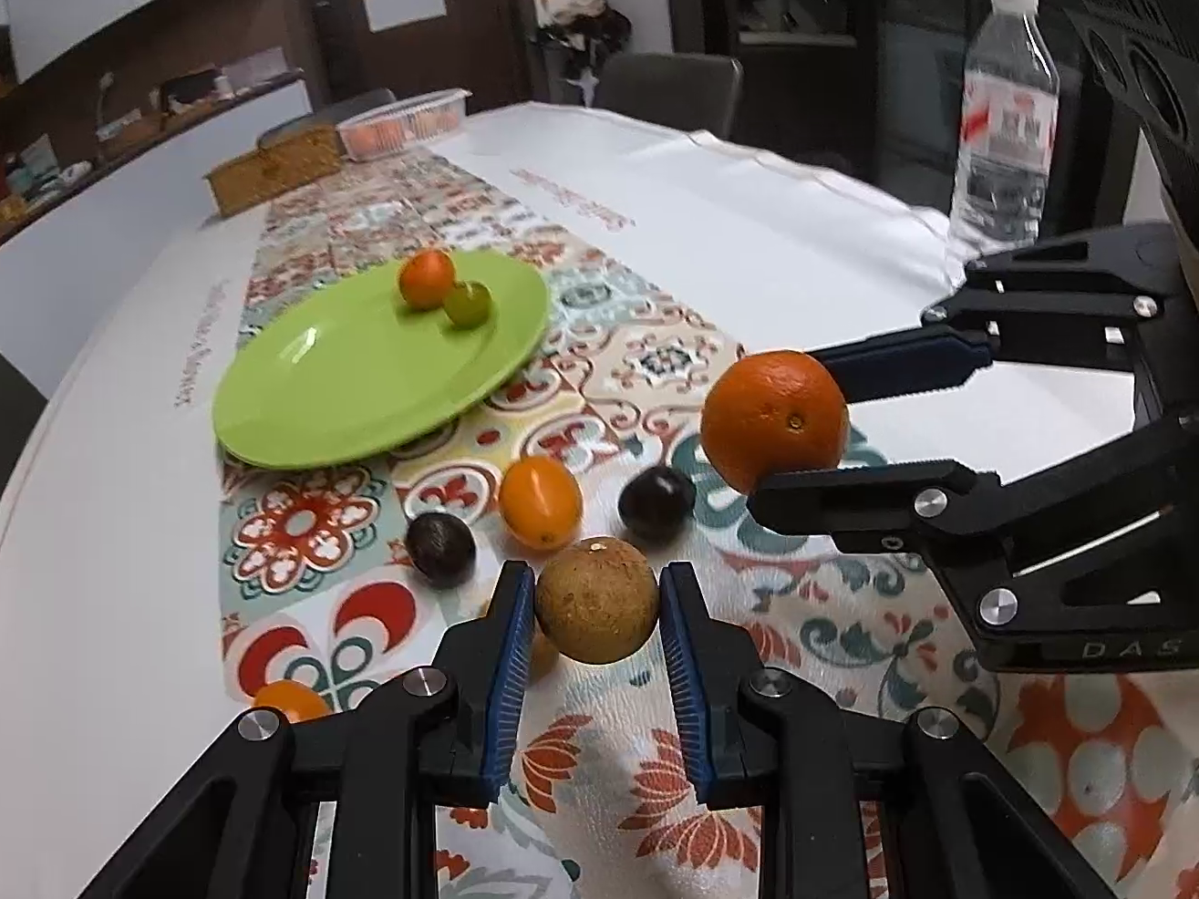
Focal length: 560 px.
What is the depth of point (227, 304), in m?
0.469
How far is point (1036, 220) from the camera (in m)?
0.250
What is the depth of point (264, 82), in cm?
145.9
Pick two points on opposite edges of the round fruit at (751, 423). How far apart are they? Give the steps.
Physical size ≈ 3.9 cm
Edge pixels: (700, 439), (843, 396)
Apparent size = √((843 - 700)² + (439 - 396)²) = 149 px
